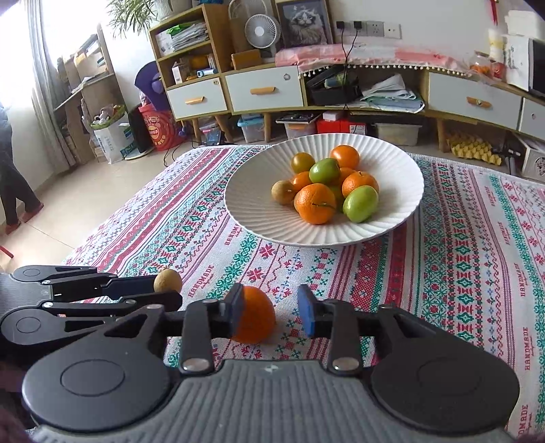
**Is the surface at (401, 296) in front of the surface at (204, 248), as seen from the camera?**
Yes.

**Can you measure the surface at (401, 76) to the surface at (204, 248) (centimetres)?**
107.1cm.

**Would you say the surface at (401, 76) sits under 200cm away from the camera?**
Yes.

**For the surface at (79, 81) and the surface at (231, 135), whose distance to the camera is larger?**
The surface at (79, 81).

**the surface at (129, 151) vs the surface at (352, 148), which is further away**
The surface at (129, 151).

